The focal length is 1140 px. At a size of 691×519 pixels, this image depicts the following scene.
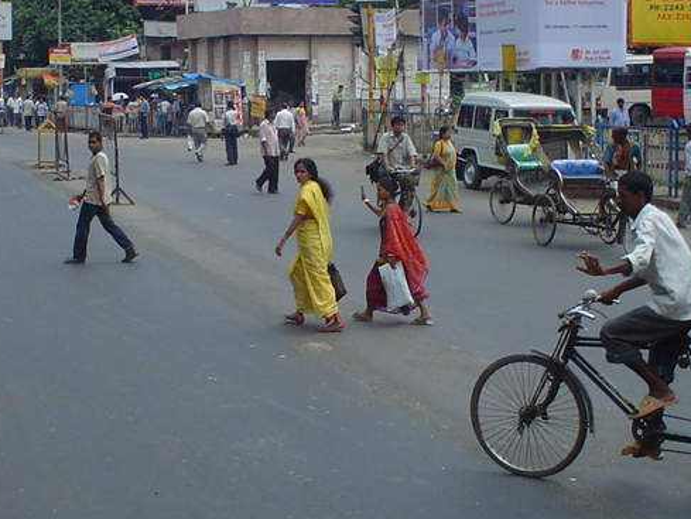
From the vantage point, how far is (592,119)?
3270 centimetres

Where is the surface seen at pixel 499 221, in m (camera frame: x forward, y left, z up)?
(18.09, -2.39, 0.61)

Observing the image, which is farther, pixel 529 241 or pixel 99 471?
pixel 529 241

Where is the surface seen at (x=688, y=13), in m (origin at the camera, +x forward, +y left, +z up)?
(42.11, -12.46, 8.97)

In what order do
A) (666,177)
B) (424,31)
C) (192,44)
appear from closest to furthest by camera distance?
(666,177) → (424,31) → (192,44)

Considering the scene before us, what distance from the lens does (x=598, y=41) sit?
2696 centimetres

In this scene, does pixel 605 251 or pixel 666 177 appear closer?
pixel 605 251

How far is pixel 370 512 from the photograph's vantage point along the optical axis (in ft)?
18.6

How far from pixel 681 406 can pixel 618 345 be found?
89.6 inches

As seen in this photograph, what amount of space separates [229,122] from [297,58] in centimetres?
1878

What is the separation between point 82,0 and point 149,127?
16013 mm

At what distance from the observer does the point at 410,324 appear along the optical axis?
1043 centimetres

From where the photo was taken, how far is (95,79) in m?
57.3

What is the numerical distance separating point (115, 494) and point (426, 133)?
1009 inches

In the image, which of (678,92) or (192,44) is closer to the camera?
(678,92)

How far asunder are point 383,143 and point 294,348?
1022 cm

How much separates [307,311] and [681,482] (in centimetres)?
481

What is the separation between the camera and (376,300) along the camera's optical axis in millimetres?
10471

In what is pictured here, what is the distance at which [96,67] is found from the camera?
56177 millimetres

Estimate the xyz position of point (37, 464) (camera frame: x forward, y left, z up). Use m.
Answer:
(6.30, 1.70, -1.13)

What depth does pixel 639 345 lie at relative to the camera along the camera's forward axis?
5.84 meters

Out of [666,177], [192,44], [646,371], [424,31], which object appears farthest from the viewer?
[192,44]

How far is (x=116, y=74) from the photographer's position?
5406 cm
